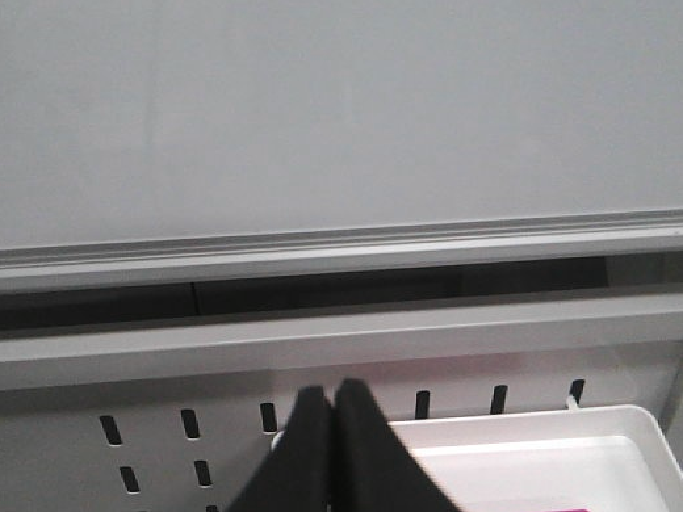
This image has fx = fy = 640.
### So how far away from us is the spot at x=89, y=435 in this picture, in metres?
0.329m.

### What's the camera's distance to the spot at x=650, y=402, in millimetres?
350mm.

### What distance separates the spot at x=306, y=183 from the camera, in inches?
9.7in.

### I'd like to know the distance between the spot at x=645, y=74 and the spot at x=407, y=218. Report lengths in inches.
3.9in.

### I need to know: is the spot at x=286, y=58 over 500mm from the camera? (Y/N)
N.

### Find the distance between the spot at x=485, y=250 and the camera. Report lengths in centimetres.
26.5cm.

